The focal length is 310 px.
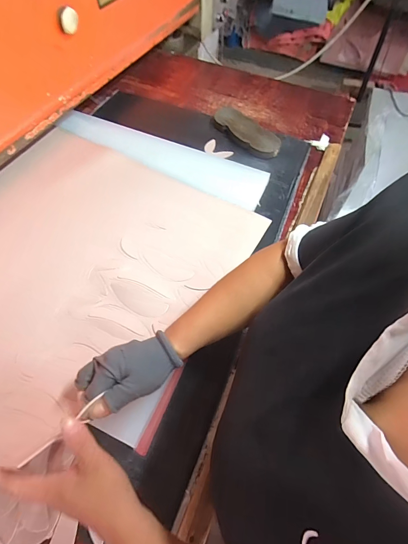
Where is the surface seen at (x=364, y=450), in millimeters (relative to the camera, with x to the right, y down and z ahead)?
(89, 99, 171)

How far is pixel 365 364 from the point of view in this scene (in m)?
0.189

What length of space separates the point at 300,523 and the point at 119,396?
21.0 centimetres

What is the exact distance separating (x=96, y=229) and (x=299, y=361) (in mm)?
472

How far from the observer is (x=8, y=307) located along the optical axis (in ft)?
1.616

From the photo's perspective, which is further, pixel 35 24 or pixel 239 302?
pixel 35 24

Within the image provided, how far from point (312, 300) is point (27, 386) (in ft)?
1.251

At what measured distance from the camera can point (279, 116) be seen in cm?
84.2

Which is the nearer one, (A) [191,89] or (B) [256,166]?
(B) [256,166]

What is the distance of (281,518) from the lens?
0.628 feet

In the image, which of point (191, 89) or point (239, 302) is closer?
point (239, 302)

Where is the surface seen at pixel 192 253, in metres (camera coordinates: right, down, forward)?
(-0.021, -0.034, 0.562)

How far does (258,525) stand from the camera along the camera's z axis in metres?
0.204

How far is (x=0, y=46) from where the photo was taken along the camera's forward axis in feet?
1.857

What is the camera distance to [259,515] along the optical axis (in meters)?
0.206

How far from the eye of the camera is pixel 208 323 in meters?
0.371

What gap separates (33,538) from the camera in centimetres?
36.1

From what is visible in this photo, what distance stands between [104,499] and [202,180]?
62.9 centimetres

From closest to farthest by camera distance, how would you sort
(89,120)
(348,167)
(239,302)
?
(239,302) < (89,120) < (348,167)

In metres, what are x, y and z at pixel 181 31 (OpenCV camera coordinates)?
(-0.082, -0.858, 1.086)

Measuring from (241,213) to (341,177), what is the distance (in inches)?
38.99

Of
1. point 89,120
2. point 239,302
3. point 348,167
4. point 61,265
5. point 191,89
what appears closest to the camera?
point 239,302

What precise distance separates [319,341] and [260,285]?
14.9cm
